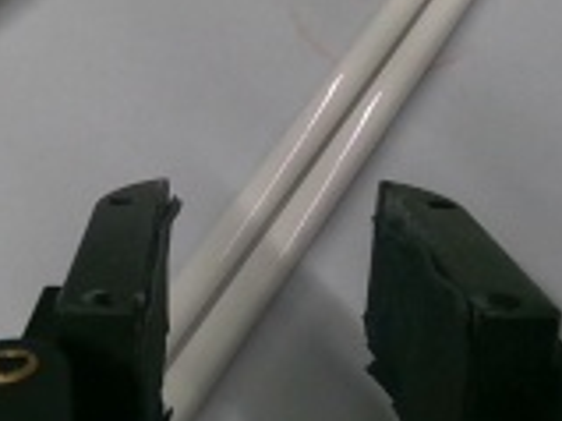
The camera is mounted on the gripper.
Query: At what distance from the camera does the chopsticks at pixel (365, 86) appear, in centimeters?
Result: 14.0 cm
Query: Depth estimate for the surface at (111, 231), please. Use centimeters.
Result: 8.8 cm
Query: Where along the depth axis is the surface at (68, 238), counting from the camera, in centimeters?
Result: 13.3 cm
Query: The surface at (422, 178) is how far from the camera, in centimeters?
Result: 13.3 cm
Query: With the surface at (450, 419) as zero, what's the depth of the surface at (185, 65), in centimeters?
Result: 6.7 cm
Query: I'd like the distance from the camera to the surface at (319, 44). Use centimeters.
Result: 14.4 cm
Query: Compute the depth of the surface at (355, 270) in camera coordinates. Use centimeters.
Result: 12.8 cm
